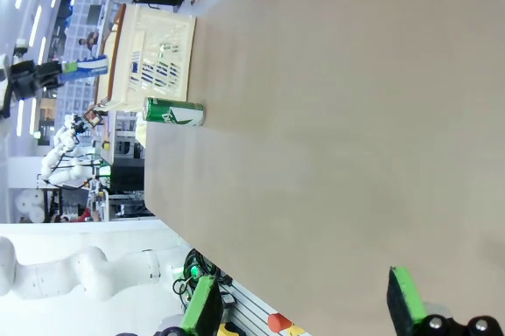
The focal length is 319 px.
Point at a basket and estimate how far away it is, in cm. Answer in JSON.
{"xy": [158, 49], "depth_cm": 67.3}
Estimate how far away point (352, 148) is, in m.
0.342
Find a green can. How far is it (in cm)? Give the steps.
Position in the image: (174, 111)
Endpoints: (172, 124), (175, 100)
Apparent size = √((175 - 172)² + (124 - 100)²) = 24 px
Physical size ≈ 4.8 cm
Distance = focal length × physical size / apparent size = 319 × 4.8 / 24 = 63.8 cm
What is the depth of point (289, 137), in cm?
43.3
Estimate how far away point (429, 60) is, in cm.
25.8
